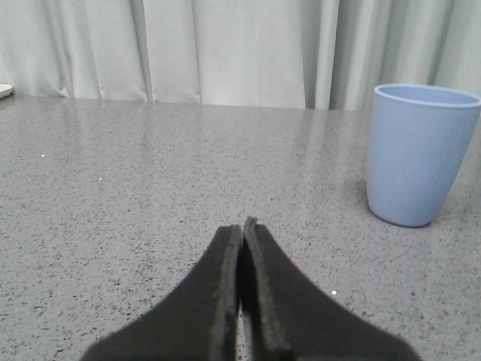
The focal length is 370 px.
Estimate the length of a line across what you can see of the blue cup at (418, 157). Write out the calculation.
Physical span ≈ 12.2 cm
Opposite edges: (409, 226), (429, 86)
Span in pixels = √((429 − 409)² + (226 − 86)²) = 141 px
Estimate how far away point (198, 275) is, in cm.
8.5
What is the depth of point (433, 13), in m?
0.628
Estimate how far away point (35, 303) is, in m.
0.213
